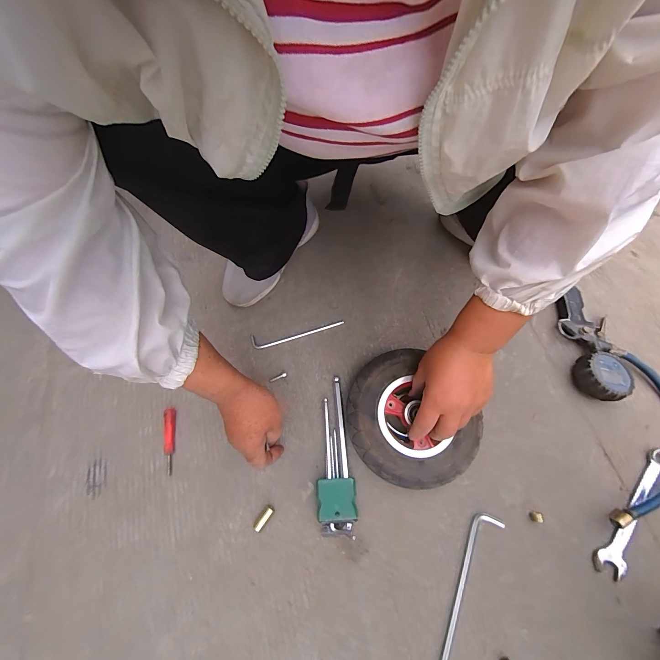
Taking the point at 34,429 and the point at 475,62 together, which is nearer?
the point at 475,62

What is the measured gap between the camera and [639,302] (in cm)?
53.2

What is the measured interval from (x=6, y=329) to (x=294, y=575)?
62.8cm

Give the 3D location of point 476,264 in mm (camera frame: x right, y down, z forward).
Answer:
(150, -67, 311)

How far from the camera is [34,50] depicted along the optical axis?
0.360ft

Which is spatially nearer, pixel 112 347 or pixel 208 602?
pixel 112 347

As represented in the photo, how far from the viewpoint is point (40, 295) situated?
0.693 feet

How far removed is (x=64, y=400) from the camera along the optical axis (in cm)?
48.4

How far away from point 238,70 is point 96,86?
0.061 meters

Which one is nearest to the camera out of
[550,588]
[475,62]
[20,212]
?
[475,62]

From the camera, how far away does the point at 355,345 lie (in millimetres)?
504

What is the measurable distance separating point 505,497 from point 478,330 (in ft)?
0.849

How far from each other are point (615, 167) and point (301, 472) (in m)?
0.453

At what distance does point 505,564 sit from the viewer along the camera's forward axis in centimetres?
38.9

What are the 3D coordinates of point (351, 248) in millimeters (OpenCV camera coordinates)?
(41, -156, 580)

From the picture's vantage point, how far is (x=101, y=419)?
0.471 metres

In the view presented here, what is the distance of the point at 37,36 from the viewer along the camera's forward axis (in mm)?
107

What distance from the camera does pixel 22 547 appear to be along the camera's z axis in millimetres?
406

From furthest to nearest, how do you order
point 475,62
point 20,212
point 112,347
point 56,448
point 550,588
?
1. point 56,448
2. point 550,588
3. point 112,347
4. point 20,212
5. point 475,62

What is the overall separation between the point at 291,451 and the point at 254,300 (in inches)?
10.19

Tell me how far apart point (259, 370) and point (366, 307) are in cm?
21.1

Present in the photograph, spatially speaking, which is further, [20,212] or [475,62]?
[20,212]

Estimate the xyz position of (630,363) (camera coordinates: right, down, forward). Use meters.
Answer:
(0.466, 0.052, 0.471)
